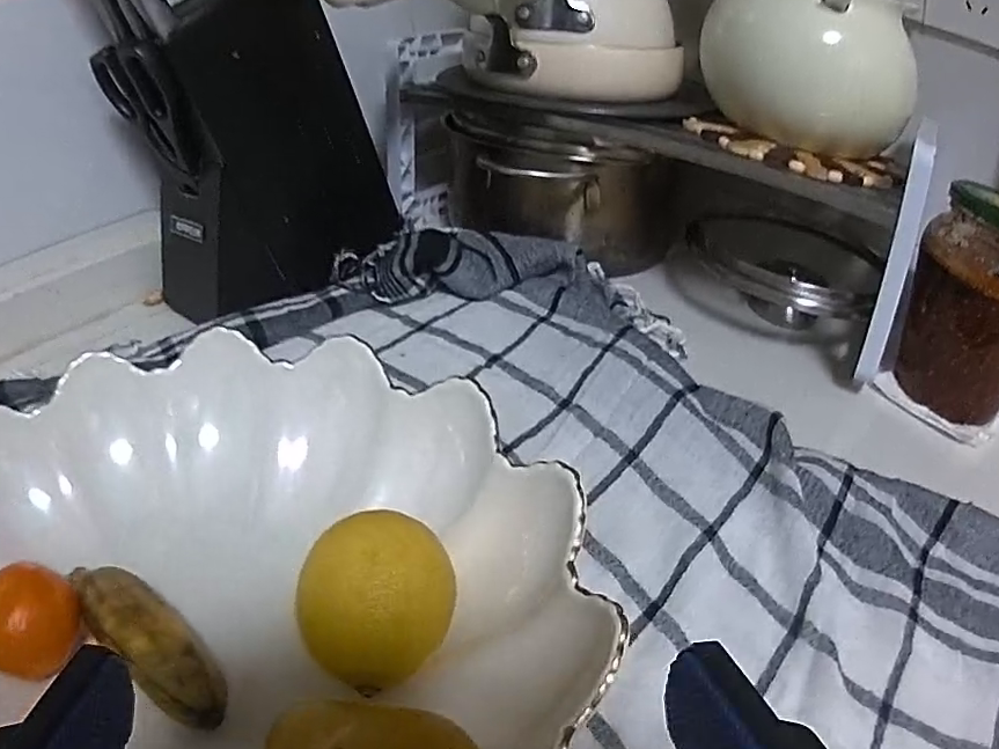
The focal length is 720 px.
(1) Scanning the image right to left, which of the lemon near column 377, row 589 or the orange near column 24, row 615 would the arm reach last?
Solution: the orange
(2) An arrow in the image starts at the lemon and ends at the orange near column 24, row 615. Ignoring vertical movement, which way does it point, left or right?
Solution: left
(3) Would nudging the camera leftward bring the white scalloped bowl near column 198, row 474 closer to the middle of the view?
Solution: yes
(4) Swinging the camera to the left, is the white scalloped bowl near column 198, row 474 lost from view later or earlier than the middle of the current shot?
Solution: later
